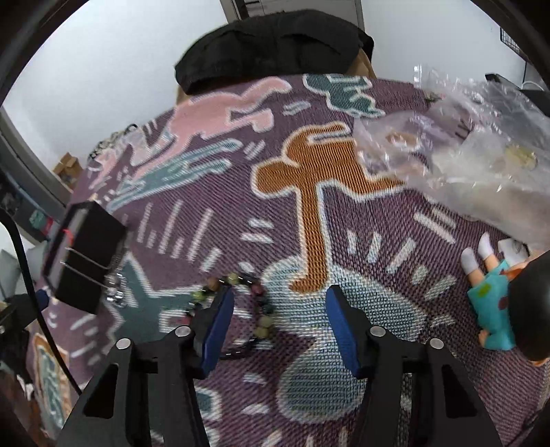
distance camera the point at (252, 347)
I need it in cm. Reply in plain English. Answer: Close to 12.3 centimetres.
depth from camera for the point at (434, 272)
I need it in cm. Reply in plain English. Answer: It's roughly 11.8 centimetres from the lens.
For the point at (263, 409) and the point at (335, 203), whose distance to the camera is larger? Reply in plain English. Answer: Looks like the point at (335, 203).
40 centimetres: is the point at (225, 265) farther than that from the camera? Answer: No
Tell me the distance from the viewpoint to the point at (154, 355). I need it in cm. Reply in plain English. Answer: I'd estimate 6.3 centimetres.
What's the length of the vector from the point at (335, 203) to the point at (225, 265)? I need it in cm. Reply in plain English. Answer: It's about 9.9 centimetres.
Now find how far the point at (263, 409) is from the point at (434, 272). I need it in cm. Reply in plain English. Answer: I'd say 14.7 centimetres.
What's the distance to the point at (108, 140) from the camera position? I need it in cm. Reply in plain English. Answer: The camera is 124.4 centimetres from the point at (108, 140).
